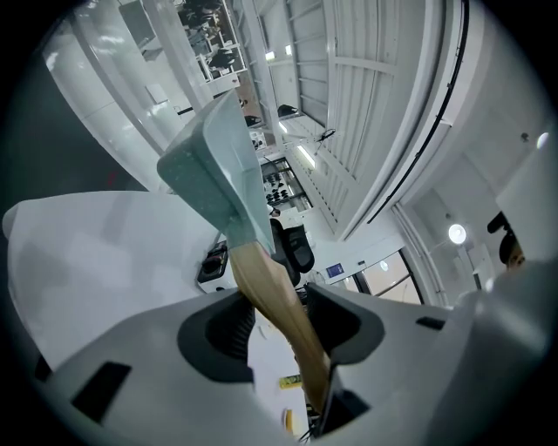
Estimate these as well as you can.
* **the spot at (314, 250) vs the spot at (390, 192) farther:** The spot at (314, 250).
* **lens-to-spot at (207, 260) distance:** 0.3 m.
* **foreground pick, the spot at (330, 173) vs the spot at (295, 270):** The spot at (295, 270).
